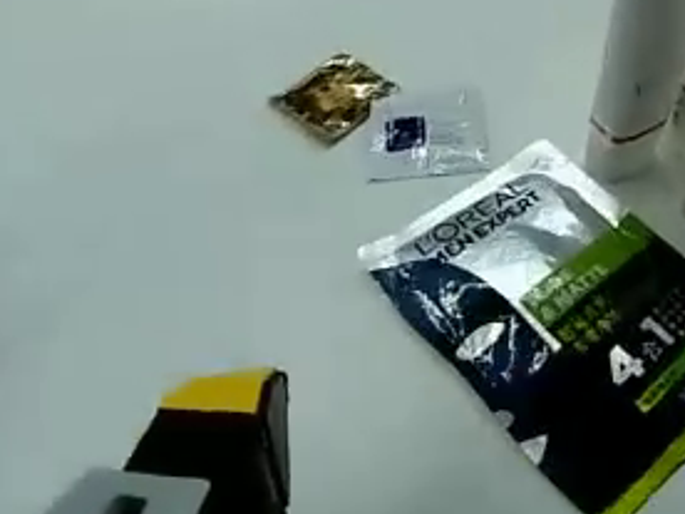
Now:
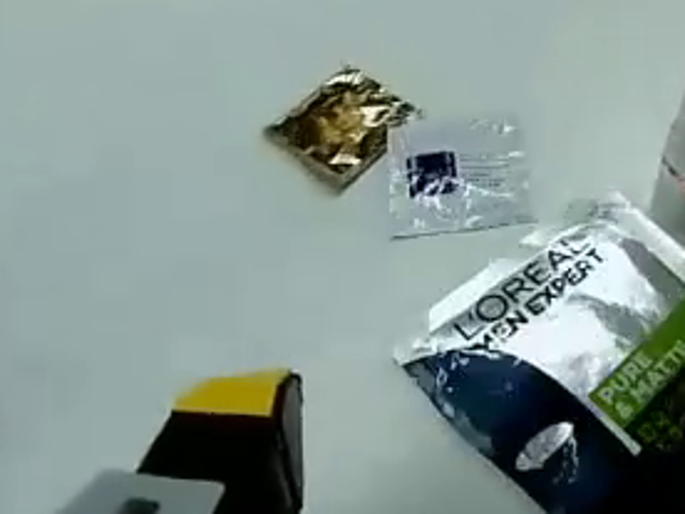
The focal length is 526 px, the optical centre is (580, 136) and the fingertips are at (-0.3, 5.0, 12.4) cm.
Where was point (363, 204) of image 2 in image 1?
[348, 156]
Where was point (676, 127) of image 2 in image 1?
[599, 92]
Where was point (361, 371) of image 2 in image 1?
[335, 283]
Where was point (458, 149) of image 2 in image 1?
[428, 115]
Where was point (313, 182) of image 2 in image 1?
[309, 139]
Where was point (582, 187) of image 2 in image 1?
[526, 144]
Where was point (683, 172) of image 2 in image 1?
[608, 127]
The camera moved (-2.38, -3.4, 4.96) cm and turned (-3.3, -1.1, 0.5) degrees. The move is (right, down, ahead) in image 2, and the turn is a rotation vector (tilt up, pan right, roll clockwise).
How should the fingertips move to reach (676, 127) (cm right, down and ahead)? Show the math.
Match in image 1: (599, 92)
Lens distortion: small
Corrected for the turn = (599, 92) rotated by (3.3, 1.1, -0.5) degrees = (609, 61)
Disparity in x = 609 - 676 = -67 px
Pixels from centre = 609 - 580 = 29 px
Depth = (focal length * move right - pixels from centre * move ahead) / disparity = (526 * (-2.38) - 29 * 4.96) / (-67) = (-1251.88 - 143.84) / (-67) = -1395.72 / (-67) = 20.8 cm
Right of the camera = (x - centre x) * depth / focal length = (676 - 580) * 20.8 / 526 = 3.8 cm
Down from the camera = (y - centre y) * depth / focal length = (127 - 136) * 20.8 / 526 = -0.4 cm
Offset = (right, down, depth) - fingertips = (3.8, -0.4, 20.8) - (-0.3, 5.0, 12.4) = (4.1, -5.4, 8.4) cm
Is that point where the fingertips would close? no
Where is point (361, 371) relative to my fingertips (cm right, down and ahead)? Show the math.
Match in image 1: (335, 283)
Lens distortion: too large to triangulate
Depth by eye ≈ 17.0 cm
Right of the camera ≈ -8.2 cm
Down from the camera ≈ 8.8 cm
Offset = (right, down, depth) - fingertips = (-8.2, 8.8, 17.0) - (-0.3, 5.0, 12.4) = (-7.9, 3.8, 4.6) cm
Is that point where the fingertips would close? no
